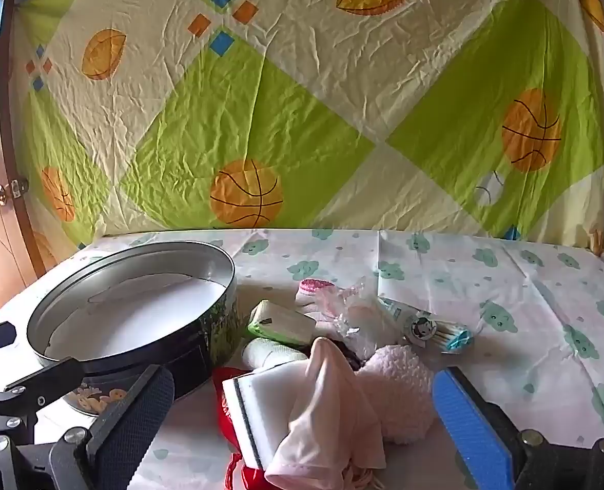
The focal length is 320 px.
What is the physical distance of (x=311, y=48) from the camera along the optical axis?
454 millimetres

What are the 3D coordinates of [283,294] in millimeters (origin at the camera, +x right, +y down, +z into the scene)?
(-24, 64, 408)

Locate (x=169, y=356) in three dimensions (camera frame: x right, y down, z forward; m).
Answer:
(-0.110, 0.090, 0.232)

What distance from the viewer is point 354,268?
45.8cm

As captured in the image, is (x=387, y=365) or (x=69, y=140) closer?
(x=387, y=365)

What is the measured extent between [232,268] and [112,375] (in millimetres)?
182

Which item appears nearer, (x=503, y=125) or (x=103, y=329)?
(x=103, y=329)

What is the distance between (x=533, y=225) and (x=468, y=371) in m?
0.426

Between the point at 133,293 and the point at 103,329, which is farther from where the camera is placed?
the point at 133,293

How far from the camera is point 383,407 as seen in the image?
193 millimetres

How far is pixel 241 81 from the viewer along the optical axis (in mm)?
495

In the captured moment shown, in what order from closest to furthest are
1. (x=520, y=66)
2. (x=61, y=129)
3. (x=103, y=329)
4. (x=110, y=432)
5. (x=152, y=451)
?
1. (x=110, y=432)
2. (x=152, y=451)
3. (x=103, y=329)
4. (x=520, y=66)
5. (x=61, y=129)

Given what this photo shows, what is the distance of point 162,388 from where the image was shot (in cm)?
9.3

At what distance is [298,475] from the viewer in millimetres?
120

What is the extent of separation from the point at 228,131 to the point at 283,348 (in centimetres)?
43.3

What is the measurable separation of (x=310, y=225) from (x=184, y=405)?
434mm

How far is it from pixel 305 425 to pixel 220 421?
94mm

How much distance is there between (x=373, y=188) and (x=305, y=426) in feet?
1.582

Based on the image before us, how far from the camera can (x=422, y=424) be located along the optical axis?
0.608 feet

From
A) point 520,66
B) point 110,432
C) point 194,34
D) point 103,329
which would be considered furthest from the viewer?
point 194,34

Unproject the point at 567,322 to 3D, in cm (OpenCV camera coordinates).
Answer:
(33.5, 8.6, 28.3)

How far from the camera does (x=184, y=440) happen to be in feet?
0.668

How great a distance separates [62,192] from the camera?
660 mm
